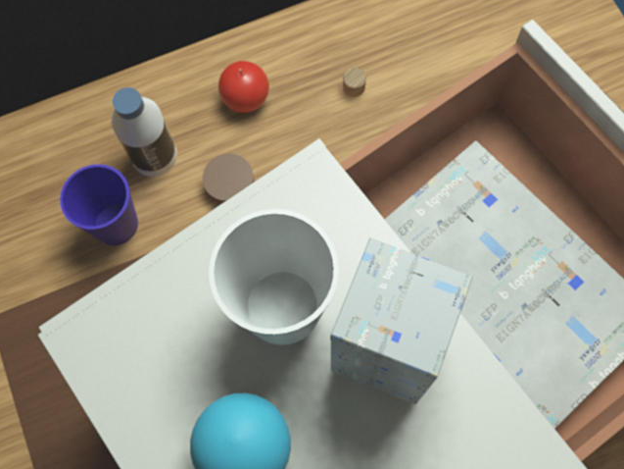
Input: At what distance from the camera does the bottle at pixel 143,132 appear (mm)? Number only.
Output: 829
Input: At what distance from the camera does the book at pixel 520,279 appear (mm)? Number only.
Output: 701
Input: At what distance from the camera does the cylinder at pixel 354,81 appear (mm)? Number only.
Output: 929
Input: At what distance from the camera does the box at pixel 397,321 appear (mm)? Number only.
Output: 461
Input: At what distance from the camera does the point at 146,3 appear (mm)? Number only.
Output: 1119
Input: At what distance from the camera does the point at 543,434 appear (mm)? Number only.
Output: 561
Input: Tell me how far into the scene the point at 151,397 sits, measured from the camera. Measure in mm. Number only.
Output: 576
